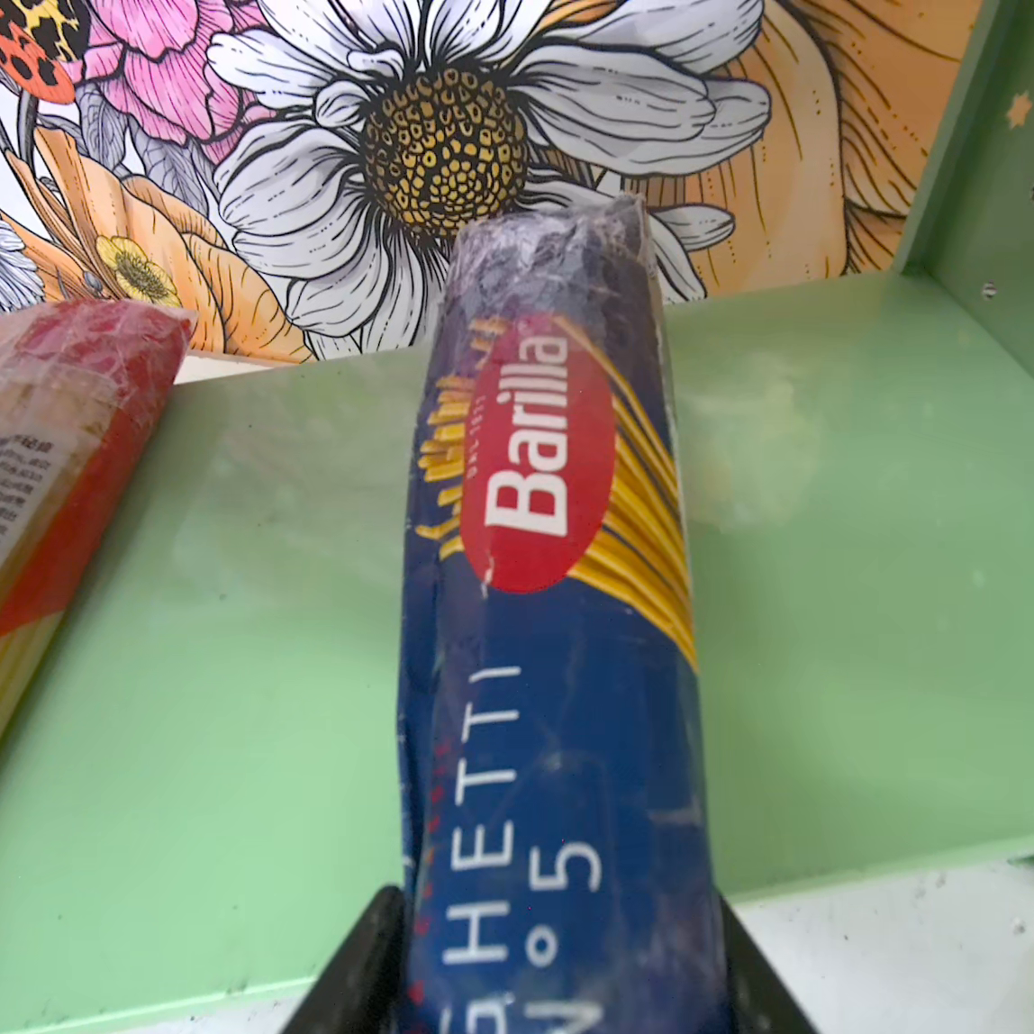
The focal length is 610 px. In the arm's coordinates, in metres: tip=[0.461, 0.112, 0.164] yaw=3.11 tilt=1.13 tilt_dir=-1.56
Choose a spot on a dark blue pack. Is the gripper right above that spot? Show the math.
Dark blue pack: pixel (565, 943)
Spot straight below the gripper: (538, 919)
Gap right in the picture ≈ 0.005 m
Gap up in the picture ≈ -0.007 m
Picture right, in the arm's axes = (cos(yaw), sin(yaw)) = (cos(3.11), sin(3.11)) = (-1.000, 0.032)
Picture up, in the arm's axes = (-sin(yaw), cos(yaw)) = (-0.032, -1.000)
Move = gap right * picture right + gap up * picture up = 0.005 * (-1.000, 0.032) + (-0.007) * (-0.032, -1.000) = (-0.005, 0.007) m
Goal = tip + move = (0.461, 0.112) + (-0.005, 0.007) = (0.456, 0.119) m
Distance to move = sqrt((-0.005)^2 + 0.007^2) = 0.009 m
Lined up (within 0.02 m)? 0.009 < 0.02, so yes
